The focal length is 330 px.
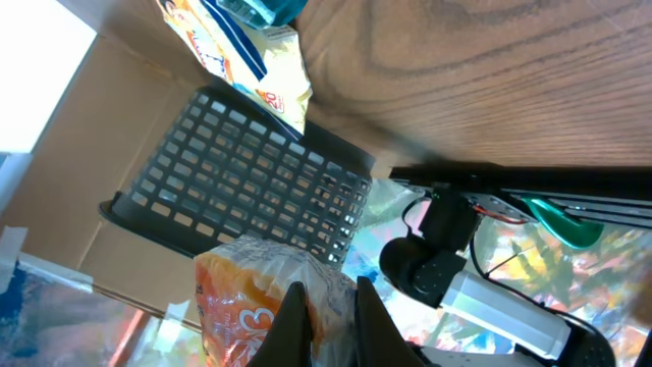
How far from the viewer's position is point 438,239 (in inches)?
16.36

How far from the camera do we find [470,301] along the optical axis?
40.7cm

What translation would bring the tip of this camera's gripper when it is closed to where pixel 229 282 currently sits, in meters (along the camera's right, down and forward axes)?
(-0.029, -0.004, 0.007)

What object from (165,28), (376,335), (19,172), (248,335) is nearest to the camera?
(376,335)

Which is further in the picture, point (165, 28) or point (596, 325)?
point (596, 325)

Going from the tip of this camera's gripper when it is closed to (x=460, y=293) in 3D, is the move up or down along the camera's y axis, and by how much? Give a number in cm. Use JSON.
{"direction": "down", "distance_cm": 10.1}

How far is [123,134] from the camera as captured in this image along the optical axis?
861 millimetres

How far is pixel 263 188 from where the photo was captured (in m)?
0.53

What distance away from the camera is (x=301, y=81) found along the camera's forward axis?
29.9 centimetres

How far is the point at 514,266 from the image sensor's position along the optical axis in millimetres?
1152

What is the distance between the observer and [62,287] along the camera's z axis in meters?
0.85

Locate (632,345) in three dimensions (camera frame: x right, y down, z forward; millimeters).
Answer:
(1189, 627, 1265)

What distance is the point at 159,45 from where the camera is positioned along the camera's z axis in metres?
0.57

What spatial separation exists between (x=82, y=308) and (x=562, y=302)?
1.55 metres

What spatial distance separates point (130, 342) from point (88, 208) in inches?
14.78

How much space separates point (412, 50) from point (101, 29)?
814mm

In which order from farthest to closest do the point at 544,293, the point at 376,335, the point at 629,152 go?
the point at 544,293, the point at 629,152, the point at 376,335

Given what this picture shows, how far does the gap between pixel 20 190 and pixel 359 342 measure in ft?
3.48

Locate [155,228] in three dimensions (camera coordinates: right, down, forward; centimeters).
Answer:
(-24.9, 6.9, 48.8)

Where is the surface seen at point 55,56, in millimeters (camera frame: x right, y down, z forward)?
(-610, -286, 746)

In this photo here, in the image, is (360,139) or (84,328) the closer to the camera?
(360,139)

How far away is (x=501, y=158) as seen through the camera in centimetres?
29.3

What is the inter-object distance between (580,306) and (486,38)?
1.47 metres

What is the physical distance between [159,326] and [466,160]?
2.989 ft

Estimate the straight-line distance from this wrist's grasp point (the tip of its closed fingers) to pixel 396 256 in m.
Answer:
0.35

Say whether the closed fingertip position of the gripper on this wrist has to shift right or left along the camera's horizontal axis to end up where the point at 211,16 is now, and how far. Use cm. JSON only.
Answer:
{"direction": "left", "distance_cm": 7.0}

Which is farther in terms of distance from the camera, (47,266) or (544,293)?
(544,293)
